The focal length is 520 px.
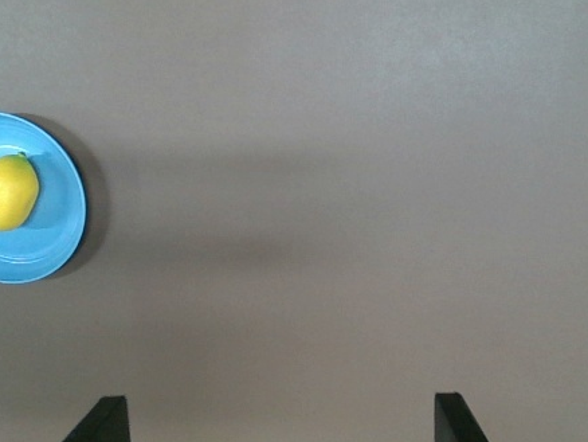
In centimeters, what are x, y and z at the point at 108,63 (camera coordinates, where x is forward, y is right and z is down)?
(57.2, -20.3, -17.2)

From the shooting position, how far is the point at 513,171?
55.6cm

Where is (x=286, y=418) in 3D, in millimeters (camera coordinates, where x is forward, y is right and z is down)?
(661, -9, 250)

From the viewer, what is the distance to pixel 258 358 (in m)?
0.64

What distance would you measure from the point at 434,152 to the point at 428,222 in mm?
79

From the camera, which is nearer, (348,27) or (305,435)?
(348,27)

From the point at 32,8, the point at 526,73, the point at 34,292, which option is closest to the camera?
the point at 526,73

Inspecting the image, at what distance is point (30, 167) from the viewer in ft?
1.91

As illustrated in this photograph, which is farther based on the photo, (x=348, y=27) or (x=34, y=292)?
(x=34, y=292)

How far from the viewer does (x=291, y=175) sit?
1.910ft

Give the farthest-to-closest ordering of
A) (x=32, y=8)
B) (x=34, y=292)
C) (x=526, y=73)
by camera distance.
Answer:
1. (x=34, y=292)
2. (x=32, y=8)
3. (x=526, y=73)

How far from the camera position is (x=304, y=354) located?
0.64 meters

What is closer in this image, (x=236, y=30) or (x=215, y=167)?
(x=236, y=30)

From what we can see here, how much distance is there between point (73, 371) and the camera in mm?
675

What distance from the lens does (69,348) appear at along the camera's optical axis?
0.67 metres

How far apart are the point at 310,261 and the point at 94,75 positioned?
1.040ft

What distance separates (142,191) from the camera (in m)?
0.60

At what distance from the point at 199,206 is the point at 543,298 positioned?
0.41 m

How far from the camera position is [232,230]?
605 mm

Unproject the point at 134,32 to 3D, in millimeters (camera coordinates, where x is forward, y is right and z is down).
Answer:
(561, -171, -202)

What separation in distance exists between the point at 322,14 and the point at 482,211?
27.6cm

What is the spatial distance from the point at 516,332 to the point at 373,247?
198 millimetres

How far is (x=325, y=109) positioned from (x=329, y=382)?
0.33 m
